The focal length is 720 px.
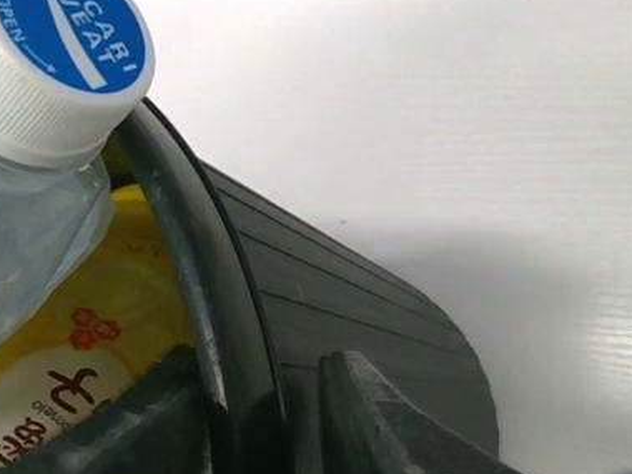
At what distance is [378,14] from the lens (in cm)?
42.4

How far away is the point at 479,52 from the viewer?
0.39 m

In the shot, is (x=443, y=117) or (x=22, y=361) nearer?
(x=22, y=361)

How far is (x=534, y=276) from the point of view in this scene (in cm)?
35.5

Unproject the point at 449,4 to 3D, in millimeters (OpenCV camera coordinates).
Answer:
(72, -127, 404)

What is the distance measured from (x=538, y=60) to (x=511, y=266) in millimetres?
107

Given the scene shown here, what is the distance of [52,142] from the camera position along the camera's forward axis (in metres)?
0.13

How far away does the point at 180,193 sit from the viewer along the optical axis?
13.2cm

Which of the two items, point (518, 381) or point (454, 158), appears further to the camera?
point (454, 158)

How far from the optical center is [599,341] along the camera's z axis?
33.7 centimetres

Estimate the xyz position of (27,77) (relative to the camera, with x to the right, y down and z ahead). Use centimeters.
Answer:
(-4.8, -2.6, 11.8)

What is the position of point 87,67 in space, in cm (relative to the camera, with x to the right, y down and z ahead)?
(-4.0, -3.0, 12.5)

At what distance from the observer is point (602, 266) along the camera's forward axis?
13.48 inches

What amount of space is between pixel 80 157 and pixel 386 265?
27.4cm

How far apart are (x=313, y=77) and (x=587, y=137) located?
162 millimetres

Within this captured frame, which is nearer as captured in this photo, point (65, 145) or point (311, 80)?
point (65, 145)

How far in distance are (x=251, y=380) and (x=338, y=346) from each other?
0.153 ft

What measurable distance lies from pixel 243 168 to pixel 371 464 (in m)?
0.37

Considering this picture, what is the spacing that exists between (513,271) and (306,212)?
123 mm

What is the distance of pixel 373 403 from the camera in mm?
111

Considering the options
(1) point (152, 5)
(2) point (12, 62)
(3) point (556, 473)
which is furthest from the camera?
(1) point (152, 5)

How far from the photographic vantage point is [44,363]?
0.18 meters

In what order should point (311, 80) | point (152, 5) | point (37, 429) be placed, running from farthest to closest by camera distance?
point (152, 5)
point (311, 80)
point (37, 429)
